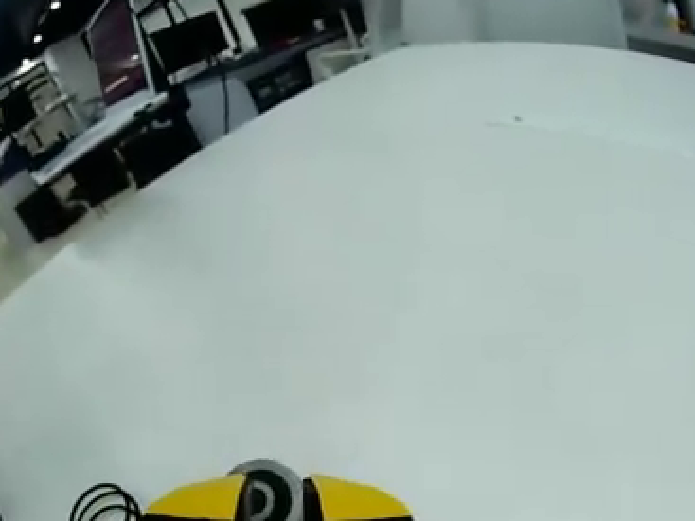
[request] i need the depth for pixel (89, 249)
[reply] The depth is 42.5 cm.
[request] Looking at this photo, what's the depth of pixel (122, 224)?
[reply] It's about 45.5 cm away.
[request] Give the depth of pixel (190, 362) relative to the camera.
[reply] Roughly 23.1 cm from the viewpoint.
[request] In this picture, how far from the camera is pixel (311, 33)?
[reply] It's 220.1 cm away.
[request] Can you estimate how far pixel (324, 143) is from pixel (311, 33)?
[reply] I get 214.4 cm.
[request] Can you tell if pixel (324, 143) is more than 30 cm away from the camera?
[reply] yep
